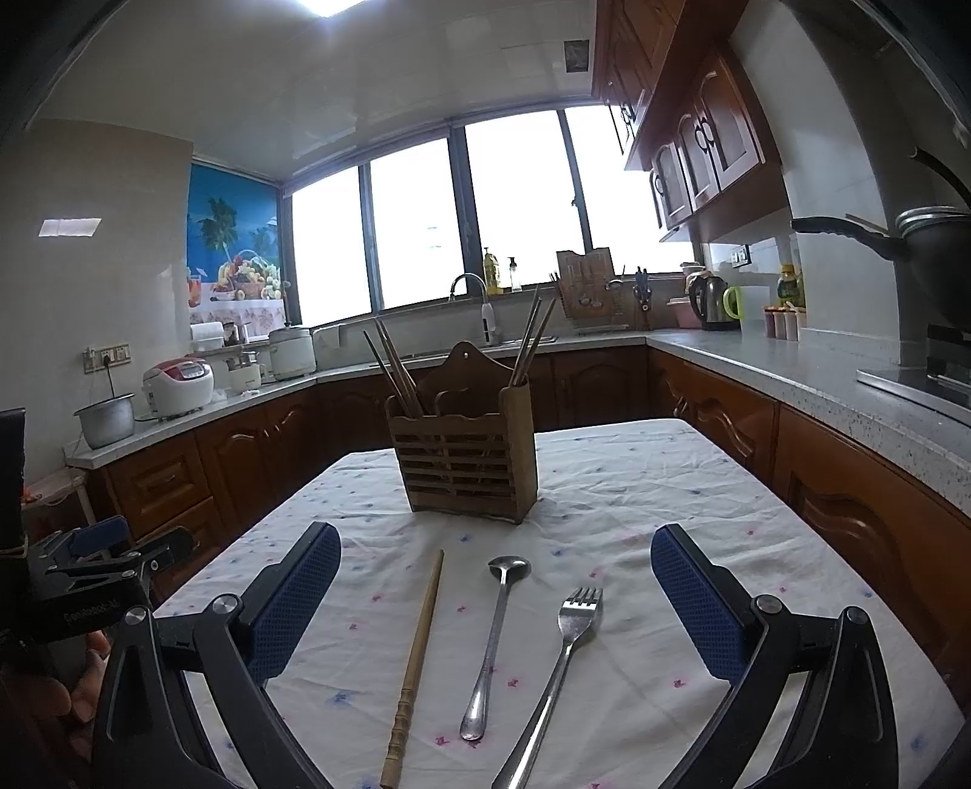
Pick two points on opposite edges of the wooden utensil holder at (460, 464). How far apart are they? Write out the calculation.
Real size ≈ 14.3 cm
Edges: (399, 466), (535, 450)
Size in the image = √((535 − 399)² + (466 − 450)²) = 137 px
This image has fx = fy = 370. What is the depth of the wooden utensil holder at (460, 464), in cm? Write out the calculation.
Distance from the camera = focal length × real size ÷ size in the image = 370 × 14.3 ÷ 137 = 38.6 cm
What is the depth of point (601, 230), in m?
1.684
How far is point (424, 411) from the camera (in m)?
0.409
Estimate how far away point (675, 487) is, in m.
0.348
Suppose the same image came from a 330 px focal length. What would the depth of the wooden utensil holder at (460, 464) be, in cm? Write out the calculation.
Distance from the camera = focal length × real size ÷ size in the image = 330 × 14.3 ÷ 137 = 34.4 cm
